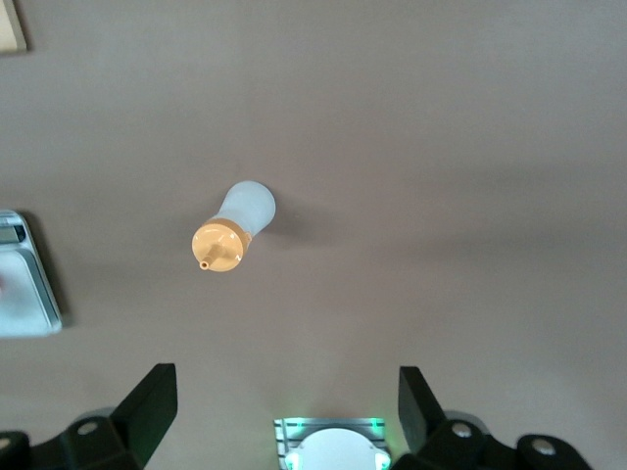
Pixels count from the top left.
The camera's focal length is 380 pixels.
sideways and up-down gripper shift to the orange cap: 82 mm to the left, then 29 mm up
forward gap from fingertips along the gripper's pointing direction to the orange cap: 219 mm
